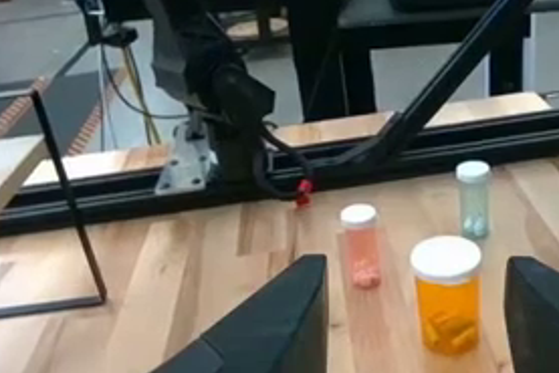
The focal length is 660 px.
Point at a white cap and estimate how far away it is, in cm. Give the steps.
Position in the image: (444, 255)
Edges: (410, 261), (481, 261)
Span in the image = 481 - 410 = 71 px
Real span ≈ 4.4 cm
Depth = focal length · real span / span in the image = 660 · 4.4 / 71 = 40.9 cm
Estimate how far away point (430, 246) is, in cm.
42.2
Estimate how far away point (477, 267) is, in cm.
40.4
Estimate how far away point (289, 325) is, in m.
0.078
